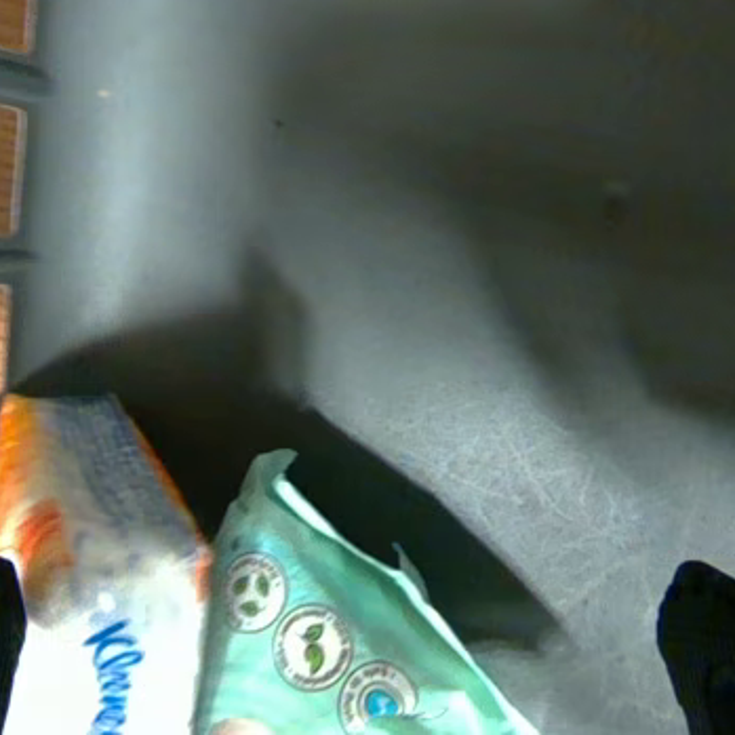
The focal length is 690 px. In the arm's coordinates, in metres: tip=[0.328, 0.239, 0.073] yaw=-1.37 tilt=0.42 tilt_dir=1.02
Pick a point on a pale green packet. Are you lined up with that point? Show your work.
Pale green packet: pixel (338, 658)
Spot straight below the gripper: (407, 479)
Error right in the picture ~ -0.006 m
Error up in the picture ~ -0.023 m
Picture right, in the arm's axes = (cos(yaw), sin(yaw)) = (cos(-1.37), sin(-1.37)) = (0.199, -0.980)
Picture up, in the arm's axes = (-sin(yaw), cos(yaw)) = (0.980, 0.199)
Move = error right * picture right + error up * picture up = -0.006 * (0.199, -0.980) + (-0.023) * (0.980, 0.199) = (-0.024, 0.001) m
Goal = tip + move = (0.328, 0.239) + (-0.024, 0.001) = (0.304, 0.240) m
Length of the move = sqrt((-0.024)**2 + 0.001**2) = 0.024 m
Lined up (within 0.02 m)? 0.024 >= 0.02, so no
